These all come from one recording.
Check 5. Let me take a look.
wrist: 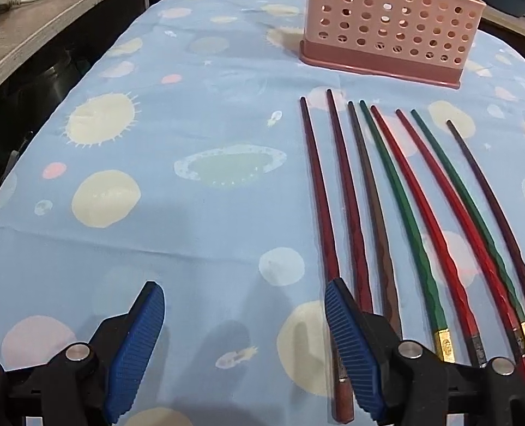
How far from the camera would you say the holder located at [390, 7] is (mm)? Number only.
254
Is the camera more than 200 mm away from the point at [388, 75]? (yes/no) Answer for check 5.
Yes
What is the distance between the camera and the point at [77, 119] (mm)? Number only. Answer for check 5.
248
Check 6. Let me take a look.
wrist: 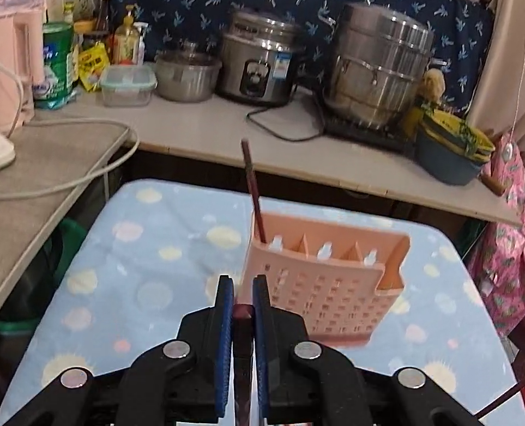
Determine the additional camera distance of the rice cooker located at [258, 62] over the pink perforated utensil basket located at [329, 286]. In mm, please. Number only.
502
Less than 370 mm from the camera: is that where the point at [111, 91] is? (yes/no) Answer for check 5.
Yes
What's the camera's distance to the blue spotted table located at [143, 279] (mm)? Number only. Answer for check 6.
422
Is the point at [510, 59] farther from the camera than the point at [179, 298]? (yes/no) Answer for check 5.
Yes
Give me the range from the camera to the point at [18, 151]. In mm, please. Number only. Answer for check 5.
406
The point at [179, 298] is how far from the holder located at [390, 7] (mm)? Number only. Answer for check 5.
300
